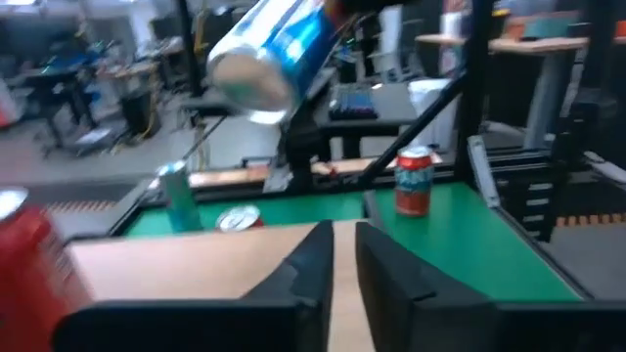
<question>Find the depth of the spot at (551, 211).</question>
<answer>73.0 centimeters</answer>
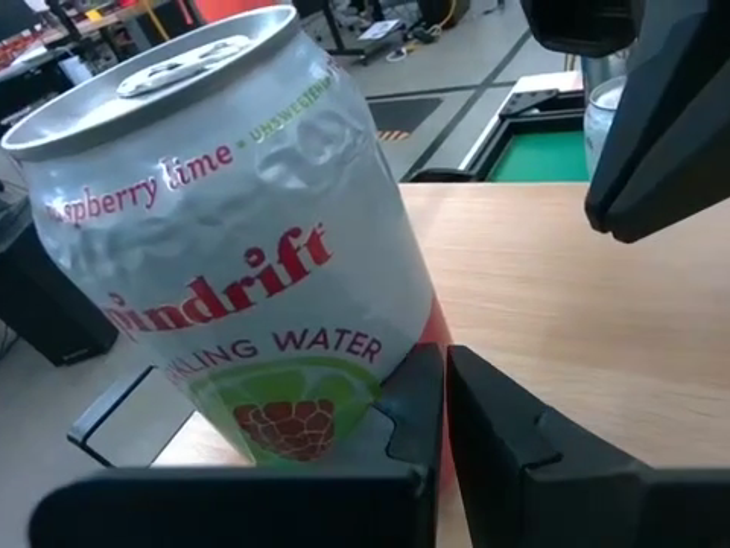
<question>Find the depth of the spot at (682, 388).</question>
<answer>13.6 centimeters</answer>
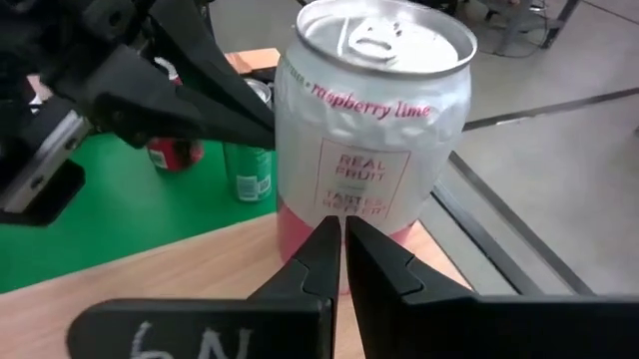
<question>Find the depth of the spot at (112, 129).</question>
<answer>14.2 centimeters</answer>
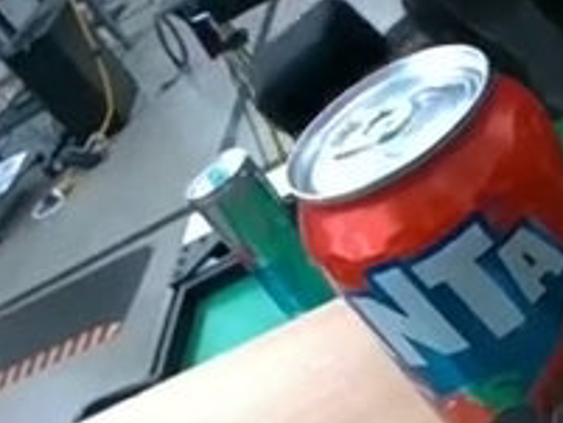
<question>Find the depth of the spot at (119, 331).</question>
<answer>295.8 centimeters</answer>
